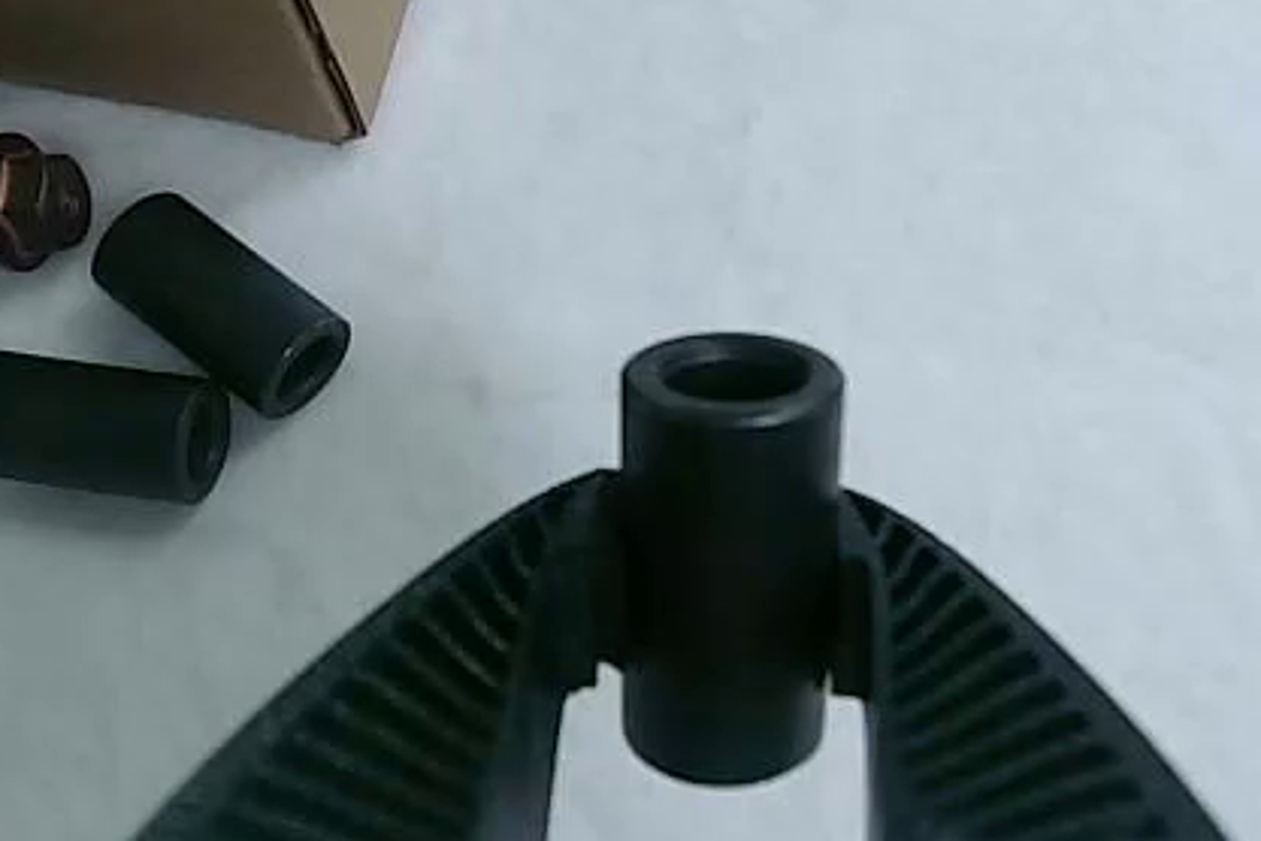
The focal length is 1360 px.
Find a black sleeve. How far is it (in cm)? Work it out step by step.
Position in the image: (733, 539)
Edge pixels: (739, 334), (739, 785)
Size in the image = 785 − 334 = 451 px
True size ≈ 4.2 cm
Depth = focal length × true size / size in the image = 1360 × 4.2 / 451 = 12.7 cm
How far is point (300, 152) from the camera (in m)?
0.22
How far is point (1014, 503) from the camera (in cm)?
20.3
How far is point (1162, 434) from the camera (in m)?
0.21
